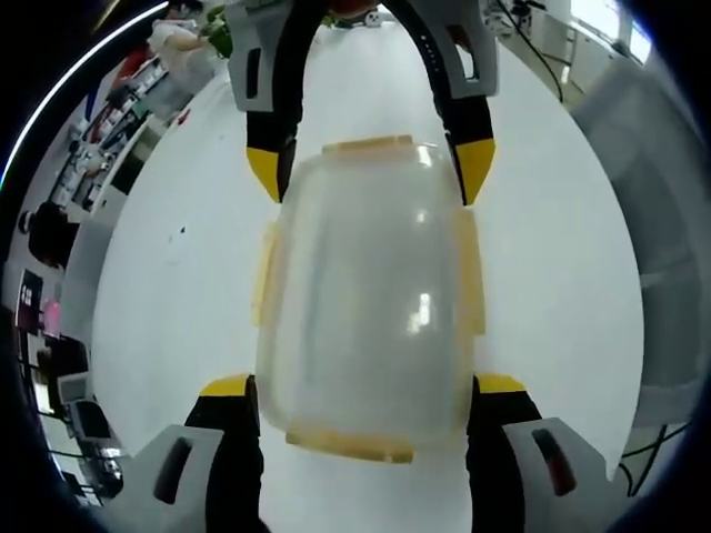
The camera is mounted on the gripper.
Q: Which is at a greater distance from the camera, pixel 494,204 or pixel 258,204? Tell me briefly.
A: Pixel 258,204, I'd say.
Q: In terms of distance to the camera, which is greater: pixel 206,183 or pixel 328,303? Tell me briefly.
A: Pixel 206,183, I'd say.
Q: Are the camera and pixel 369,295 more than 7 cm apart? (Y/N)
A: Y
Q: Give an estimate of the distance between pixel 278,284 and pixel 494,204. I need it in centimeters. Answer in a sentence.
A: I'd say 19.1 cm.
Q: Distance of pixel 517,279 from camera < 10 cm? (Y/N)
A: N
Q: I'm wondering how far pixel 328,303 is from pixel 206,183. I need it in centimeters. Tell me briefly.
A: Close to 31.6 cm.
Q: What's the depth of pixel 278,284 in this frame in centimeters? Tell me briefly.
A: Around 16.0 cm.
